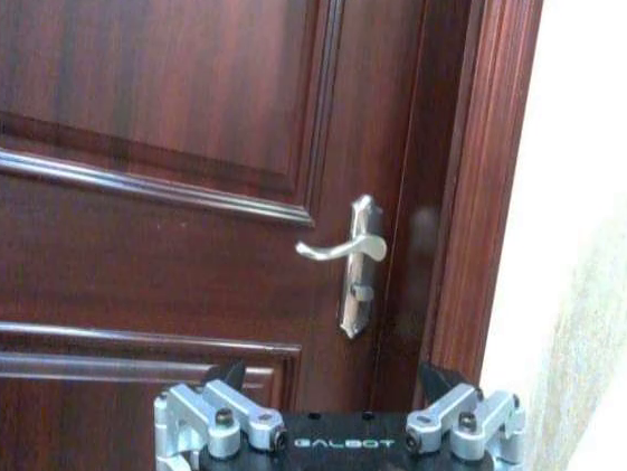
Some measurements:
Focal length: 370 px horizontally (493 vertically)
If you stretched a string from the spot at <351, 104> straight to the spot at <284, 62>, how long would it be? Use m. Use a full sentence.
In the real scene, the spot at <351, 104> and the spot at <284, 62> are separated by 0.090 m, point to point.

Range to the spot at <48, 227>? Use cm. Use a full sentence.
Relative to the camera, the spot at <48, 227> sits at a depth of 39.1 cm.

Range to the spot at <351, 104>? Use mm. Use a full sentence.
Measured from the camera, the spot at <351, 104> is 454 mm away.

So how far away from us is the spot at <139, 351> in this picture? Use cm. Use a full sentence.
The distance between the lens and the spot at <139, 351> is 42.6 cm.

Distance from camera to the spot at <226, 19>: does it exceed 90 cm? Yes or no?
no

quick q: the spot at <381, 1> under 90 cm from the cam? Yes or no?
yes

